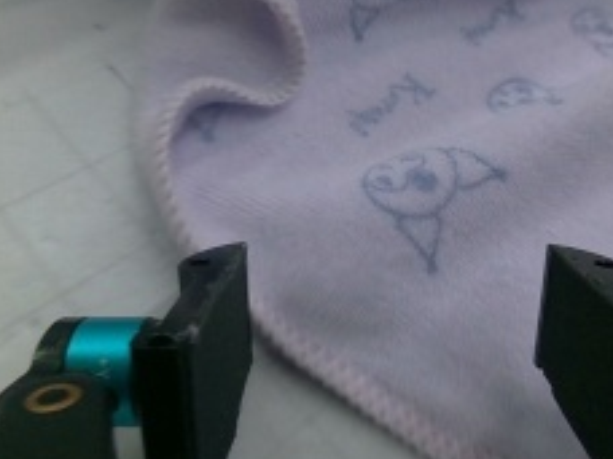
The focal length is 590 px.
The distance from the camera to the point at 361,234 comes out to 12 cm.
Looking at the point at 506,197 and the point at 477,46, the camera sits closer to the point at 506,197.
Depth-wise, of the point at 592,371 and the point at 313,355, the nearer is the point at 592,371.
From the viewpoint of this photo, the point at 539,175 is 13 cm away.
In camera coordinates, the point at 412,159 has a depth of 13 cm.
